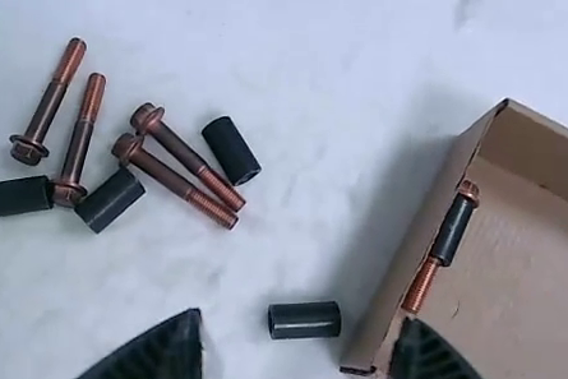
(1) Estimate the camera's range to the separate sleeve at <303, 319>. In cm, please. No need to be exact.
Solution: 28 centimeters
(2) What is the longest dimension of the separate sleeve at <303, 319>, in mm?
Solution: 35 millimeters
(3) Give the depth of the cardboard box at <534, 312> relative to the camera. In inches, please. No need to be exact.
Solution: 12 inches
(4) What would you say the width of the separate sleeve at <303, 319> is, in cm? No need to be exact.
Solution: 2 centimeters
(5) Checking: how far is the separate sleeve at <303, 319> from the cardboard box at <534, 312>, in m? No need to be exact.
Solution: 0.13 meters
